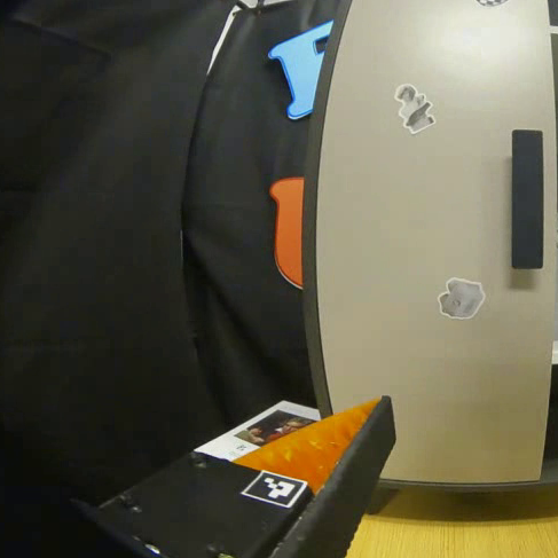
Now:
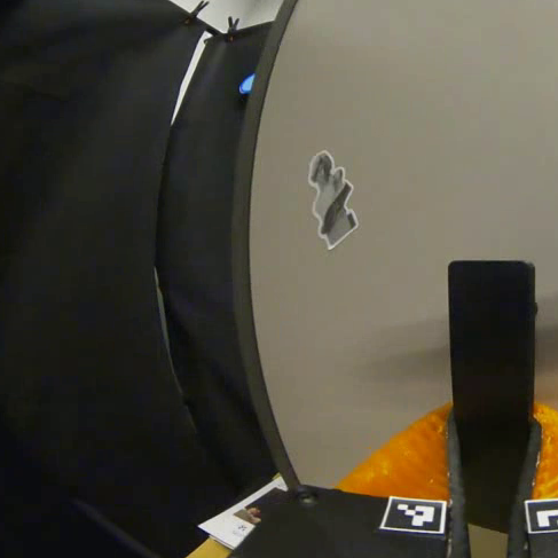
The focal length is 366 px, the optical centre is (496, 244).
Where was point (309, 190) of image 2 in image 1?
[399, 103]
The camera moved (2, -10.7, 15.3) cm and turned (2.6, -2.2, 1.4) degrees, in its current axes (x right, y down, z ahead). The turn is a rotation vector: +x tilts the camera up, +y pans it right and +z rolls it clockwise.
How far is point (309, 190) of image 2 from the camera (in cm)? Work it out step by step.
Match in image 1: (399, 103)
Lens distortion: too large to triangulate
Depth ≈ 19.1 cm
